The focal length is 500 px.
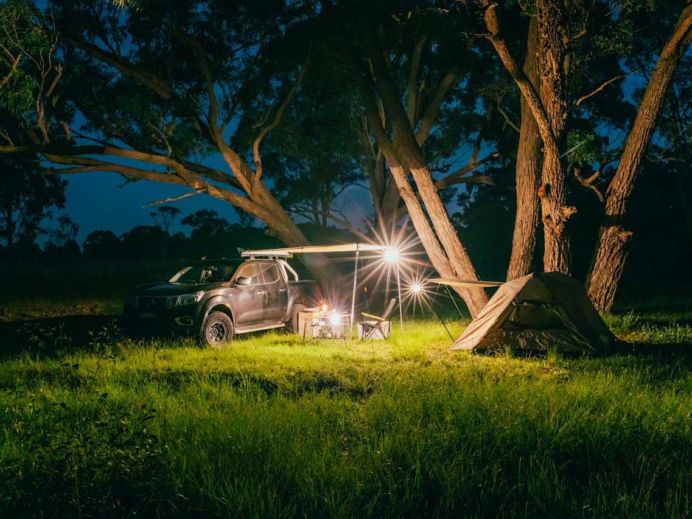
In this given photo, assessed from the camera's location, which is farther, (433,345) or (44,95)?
(44,95)

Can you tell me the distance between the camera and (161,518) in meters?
2.94

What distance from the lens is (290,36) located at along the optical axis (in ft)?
44.0

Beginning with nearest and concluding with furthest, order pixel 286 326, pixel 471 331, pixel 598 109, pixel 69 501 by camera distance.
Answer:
pixel 69 501 → pixel 471 331 → pixel 286 326 → pixel 598 109

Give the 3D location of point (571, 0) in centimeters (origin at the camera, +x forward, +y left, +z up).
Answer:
(962, -435, 499)

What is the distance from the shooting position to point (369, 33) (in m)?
11.8

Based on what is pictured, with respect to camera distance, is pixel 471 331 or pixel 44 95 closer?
pixel 471 331

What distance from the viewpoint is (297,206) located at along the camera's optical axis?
81.0ft

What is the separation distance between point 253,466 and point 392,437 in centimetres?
108

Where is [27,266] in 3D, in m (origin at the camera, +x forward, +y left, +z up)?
(30.68, 19.60, -0.45)

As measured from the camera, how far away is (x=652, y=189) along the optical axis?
24983 millimetres

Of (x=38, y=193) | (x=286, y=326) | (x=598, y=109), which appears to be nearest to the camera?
(x=286, y=326)

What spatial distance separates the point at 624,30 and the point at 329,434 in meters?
10.4

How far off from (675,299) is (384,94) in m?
11.4

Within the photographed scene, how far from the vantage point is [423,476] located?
3.31 metres

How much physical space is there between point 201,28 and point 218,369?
1010cm

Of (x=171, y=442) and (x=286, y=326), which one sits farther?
(x=286, y=326)

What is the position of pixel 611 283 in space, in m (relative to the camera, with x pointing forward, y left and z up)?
(11.01, -5.86, -0.52)

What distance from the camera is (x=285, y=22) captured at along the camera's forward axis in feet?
43.6

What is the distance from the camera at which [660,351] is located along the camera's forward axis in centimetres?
769

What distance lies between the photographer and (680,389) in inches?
212

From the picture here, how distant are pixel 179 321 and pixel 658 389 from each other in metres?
7.09

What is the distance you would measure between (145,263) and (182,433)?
31.4 m
